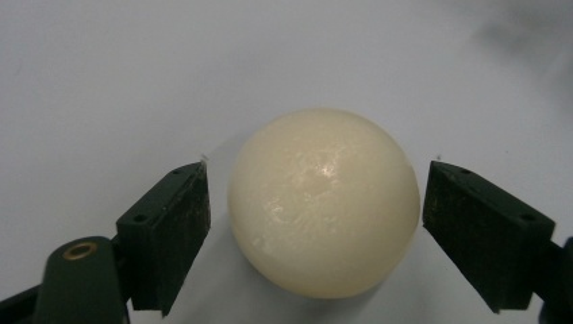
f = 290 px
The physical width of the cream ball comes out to 6.4cm.
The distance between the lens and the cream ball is 8.9cm.
